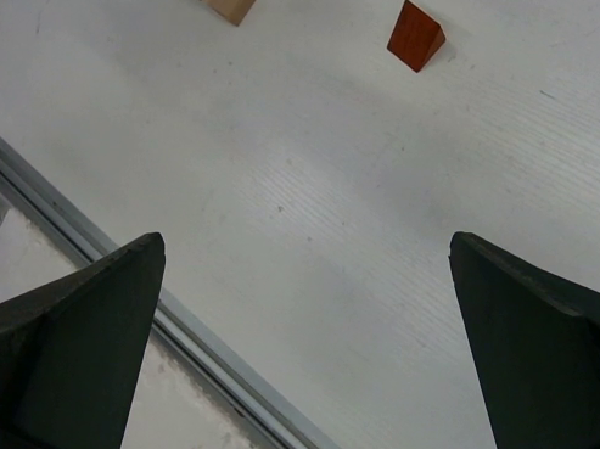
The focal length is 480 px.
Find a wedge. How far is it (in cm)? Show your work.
Position in the image: (414, 35)
Endpoints: (396, 22), (434, 54)
Size in the image = sqrt((434 - 396)^2 + (54 - 22)^2) = 50 px
Real size: about 3.2 cm
Distance from the camera = focal length * real size / size in the image = 480 * 3.2 / 50 = 30.7 cm
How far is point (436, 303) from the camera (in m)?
0.304
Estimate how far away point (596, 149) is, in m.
0.273
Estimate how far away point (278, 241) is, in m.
0.350
